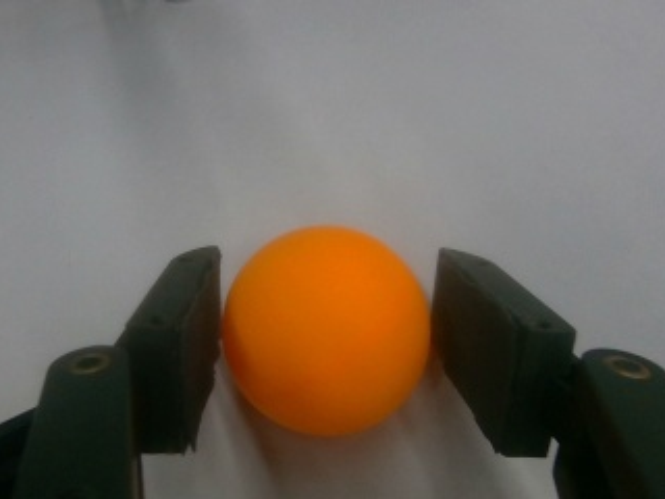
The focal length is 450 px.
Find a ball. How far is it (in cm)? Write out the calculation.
Position in the image: (325, 329)
Edge pixels: (327, 227), (327, 437)
Apparent span = 437 - 227 = 210 px
Physical span ≈ 3.8 cm
Depth = focal length × physical span / apparent span = 450 × 3.8 / 210 = 8.1 cm
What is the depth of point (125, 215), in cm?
13.3
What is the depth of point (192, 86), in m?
0.159
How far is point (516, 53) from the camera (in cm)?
15.6
